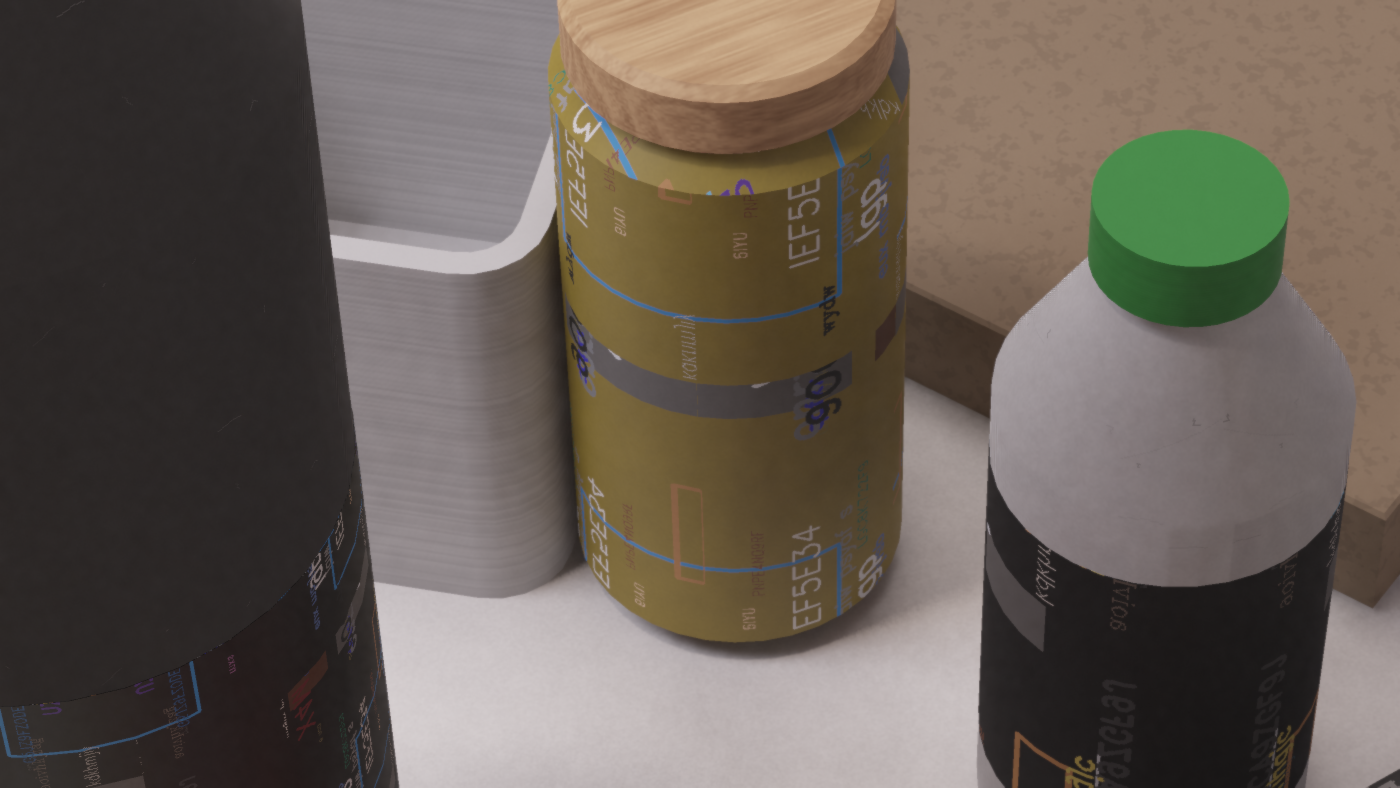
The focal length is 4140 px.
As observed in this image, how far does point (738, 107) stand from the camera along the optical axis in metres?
0.655

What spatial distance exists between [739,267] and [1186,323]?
0.277 feet

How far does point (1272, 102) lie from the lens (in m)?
0.813

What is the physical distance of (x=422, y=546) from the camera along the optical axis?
2.482 feet

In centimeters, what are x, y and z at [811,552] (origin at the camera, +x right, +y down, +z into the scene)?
(2.0, 2.8, 73.4)

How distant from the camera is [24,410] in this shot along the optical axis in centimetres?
50.9

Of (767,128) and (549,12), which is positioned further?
(549,12)

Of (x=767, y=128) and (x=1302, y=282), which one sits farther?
(x=1302, y=282)

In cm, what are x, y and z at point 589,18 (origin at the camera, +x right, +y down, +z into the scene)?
(-1.8, -6.0, 66.6)

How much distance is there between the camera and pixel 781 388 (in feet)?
2.298

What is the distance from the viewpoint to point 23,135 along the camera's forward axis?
19.25 inches

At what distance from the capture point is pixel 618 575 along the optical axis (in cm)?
74.9

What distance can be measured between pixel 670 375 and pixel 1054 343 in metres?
0.080

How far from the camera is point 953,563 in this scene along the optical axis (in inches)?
30.20

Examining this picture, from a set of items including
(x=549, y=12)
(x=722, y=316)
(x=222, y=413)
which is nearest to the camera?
(x=222, y=413)

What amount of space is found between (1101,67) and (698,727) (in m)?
0.168

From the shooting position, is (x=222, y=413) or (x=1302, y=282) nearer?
(x=222, y=413)

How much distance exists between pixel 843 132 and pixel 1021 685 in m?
0.097

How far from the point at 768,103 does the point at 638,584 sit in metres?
0.122

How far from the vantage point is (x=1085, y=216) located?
0.792 m

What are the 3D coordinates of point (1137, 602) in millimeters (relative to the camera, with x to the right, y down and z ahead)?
(69, 33, 655)

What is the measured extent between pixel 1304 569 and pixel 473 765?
0.161 meters

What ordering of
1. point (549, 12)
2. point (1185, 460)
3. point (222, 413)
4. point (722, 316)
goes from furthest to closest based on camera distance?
point (549, 12)
point (722, 316)
point (1185, 460)
point (222, 413)
